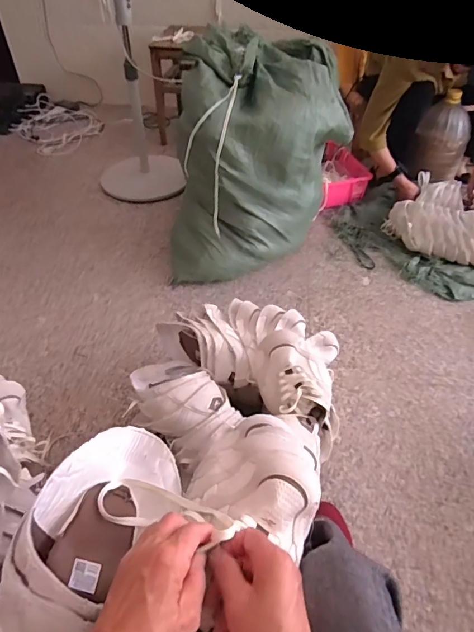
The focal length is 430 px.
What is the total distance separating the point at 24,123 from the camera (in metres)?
2.04

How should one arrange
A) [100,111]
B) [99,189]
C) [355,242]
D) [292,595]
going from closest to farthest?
[292,595] → [355,242] → [99,189] → [100,111]

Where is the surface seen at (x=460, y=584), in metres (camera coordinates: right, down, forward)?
(0.421, 0.506, 0.811)

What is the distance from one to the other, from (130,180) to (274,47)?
2.532 feet

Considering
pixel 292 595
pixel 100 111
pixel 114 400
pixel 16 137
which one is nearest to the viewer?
pixel 292 595

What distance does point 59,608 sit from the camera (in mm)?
331

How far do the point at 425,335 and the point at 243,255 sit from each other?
1.944 feet

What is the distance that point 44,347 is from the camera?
3.846 ft

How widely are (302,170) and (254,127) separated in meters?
0.19

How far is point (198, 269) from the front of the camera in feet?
4.39

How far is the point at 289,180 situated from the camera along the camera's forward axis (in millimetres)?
1212

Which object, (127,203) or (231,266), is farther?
(127,203)

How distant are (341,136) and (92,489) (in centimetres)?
119.2

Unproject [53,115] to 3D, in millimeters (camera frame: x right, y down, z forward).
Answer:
(-920, -1007, 2164)

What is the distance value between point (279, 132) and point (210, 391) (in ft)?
2.33

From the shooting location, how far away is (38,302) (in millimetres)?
1282

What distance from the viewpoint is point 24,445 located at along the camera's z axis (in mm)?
818

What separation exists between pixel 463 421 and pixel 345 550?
30.02 inches

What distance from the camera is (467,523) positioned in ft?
2.92

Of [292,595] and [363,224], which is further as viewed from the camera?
[363,224]

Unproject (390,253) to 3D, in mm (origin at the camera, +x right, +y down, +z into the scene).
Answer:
(532, -216, 1495)

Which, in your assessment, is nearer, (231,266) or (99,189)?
(231,266)

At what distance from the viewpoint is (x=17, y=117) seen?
2.03m
